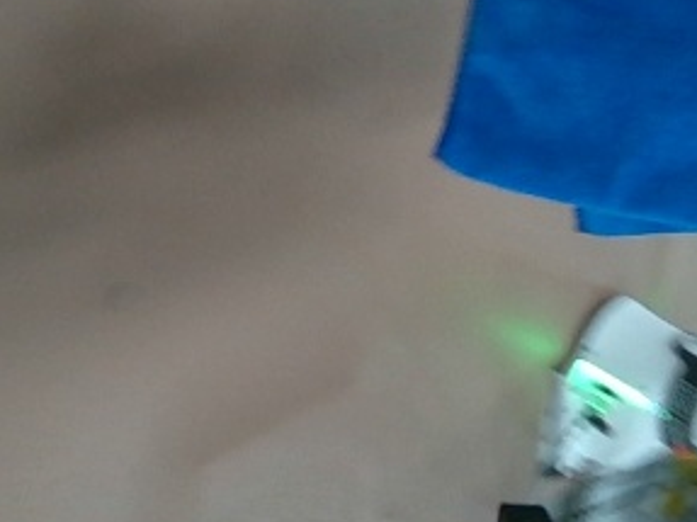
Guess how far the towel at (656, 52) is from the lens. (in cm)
35.6

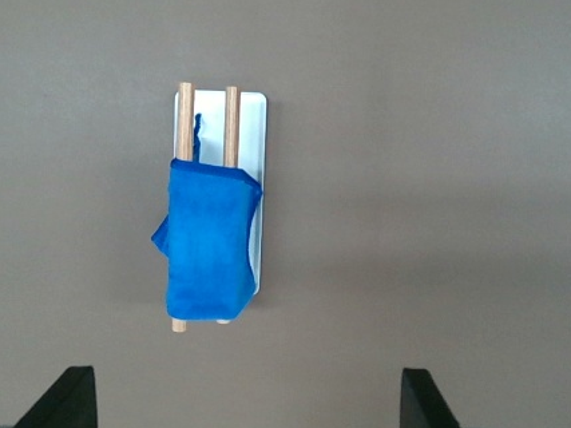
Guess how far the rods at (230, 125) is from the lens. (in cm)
50.4

